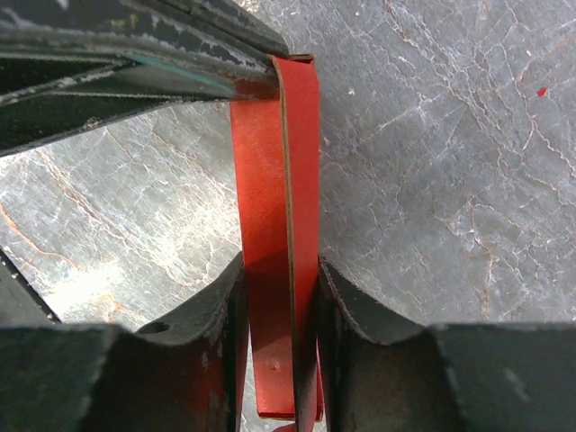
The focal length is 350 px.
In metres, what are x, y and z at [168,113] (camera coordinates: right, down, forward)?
(-0.059, -0.052, 0.177)

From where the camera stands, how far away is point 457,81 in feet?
0.549

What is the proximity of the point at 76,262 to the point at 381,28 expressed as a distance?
20.8 centimetres

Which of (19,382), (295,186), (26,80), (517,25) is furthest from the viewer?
(517,25)

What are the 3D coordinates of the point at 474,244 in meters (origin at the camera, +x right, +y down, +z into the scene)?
(0.105, 0.016, 0.195)

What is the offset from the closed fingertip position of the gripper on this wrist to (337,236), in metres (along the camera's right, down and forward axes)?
(0.031, -0.007, 0.046)

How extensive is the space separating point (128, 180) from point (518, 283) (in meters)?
0.228

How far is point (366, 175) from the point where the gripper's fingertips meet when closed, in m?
0.069

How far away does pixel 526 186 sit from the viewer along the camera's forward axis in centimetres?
18.3

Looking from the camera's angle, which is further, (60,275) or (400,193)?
(60,275)

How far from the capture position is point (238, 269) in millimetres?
123

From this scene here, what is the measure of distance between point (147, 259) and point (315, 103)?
0.152 metres

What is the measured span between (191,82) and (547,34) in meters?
0.173

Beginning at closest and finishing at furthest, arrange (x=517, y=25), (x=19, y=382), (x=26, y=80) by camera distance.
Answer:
(x=19, y=382)
(x=26, y=80)
(x=517, y=25)

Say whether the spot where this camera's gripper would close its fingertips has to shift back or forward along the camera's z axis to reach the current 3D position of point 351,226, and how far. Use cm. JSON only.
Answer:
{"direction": "forward", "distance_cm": 4.4}

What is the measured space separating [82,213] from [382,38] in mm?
182

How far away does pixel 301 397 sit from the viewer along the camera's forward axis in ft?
0.388

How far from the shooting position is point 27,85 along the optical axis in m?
0.064

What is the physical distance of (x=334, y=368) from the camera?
0.105 metres

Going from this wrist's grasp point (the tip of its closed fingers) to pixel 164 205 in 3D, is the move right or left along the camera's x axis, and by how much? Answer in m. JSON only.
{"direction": "left", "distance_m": 0.065}

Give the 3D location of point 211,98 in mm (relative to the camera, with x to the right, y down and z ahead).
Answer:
(-19, -29, 87)

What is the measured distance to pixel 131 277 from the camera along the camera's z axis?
8.22 inches

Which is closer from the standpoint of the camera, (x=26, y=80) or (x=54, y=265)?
(x=26, y=80)

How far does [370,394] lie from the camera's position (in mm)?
65

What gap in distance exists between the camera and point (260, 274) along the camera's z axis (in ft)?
0.393

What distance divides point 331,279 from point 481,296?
14.0 cm

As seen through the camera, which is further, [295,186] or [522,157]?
[522,157]
